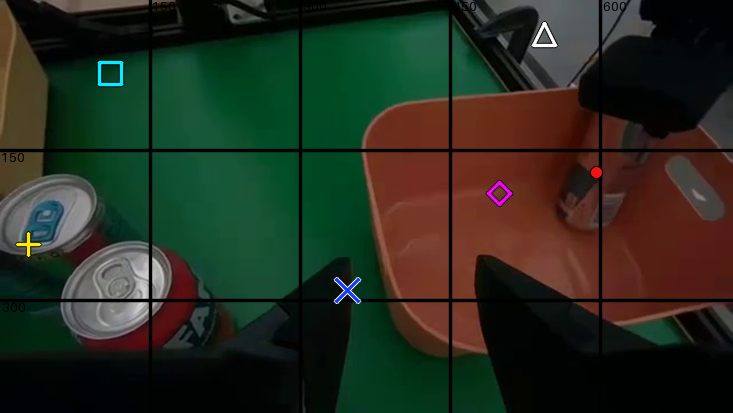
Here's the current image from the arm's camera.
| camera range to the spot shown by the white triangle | 80 inches |
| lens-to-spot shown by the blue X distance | 4 inches |
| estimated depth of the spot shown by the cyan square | 18 inches |
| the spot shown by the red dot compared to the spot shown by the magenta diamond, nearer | the spot shown by the red dot |
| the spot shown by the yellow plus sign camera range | 8 inches |
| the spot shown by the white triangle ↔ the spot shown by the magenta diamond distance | 82 inches |
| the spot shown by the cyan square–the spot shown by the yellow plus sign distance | 14 inches |
